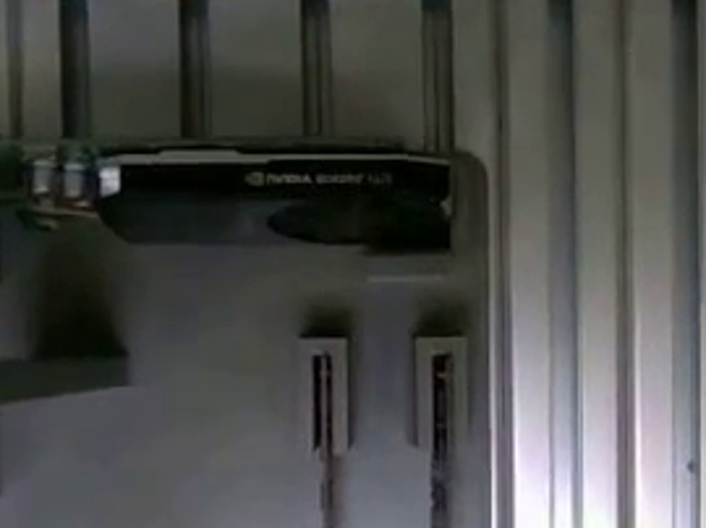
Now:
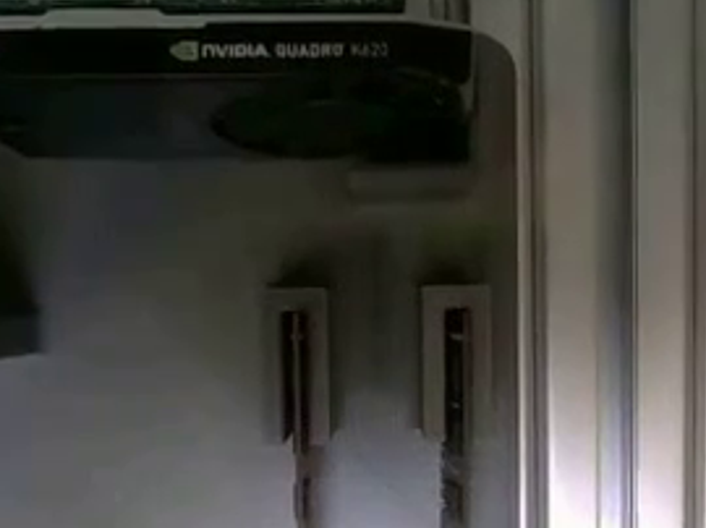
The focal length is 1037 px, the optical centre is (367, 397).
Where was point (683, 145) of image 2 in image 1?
[614, 231]
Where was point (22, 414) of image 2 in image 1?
[112, 431]
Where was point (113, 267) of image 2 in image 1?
[184, 321]
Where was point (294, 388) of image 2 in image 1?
[321, 412]
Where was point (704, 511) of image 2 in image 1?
[633, 509]
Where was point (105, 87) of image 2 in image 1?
[199, 201]
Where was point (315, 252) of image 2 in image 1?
[336, 310]
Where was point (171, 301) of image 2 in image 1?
[227, 347]
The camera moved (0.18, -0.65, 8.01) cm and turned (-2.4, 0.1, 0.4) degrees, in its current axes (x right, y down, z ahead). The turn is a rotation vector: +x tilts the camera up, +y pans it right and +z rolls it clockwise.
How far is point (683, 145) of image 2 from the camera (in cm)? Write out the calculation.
In image 1: (614, 231)
Lens distortion: small
Corrected for the turn = (614, 231) rotated by (2.4, -0.1, -0.4) degrees = (613, 184)
Disparity in x = 613 - 683 = -70 px
Pixels from centre = 613 - 367 = 246 px
Depth = (focal length * move right - pixels from centre * move ahead) / disparity = (1037 * 0.18 - 246 * 8.01) / (-70) = (186.66 - 1970.46) / (-70) = -1783.8 / (-70) = 25.5 cm
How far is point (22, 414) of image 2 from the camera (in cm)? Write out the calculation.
In image 1: (112, 431)
Lens distortion: small
Corrected for the turn = (112, 431) rotated by (2.4, -0.1, -0.4) degrees = (110, 389)
Disparity in x = 110 - 22 = 88 px
Pixels from centre = 110 - 367 = -257 px
Depth = (focal length * move right - pixels from centre * move ahead) / disparity = (1037 * 0.18 - (-257) * 8.01) / 88 = (186.66 - (-2058.57)) / 88 = 2245.23 / 88 = 25.5 cm
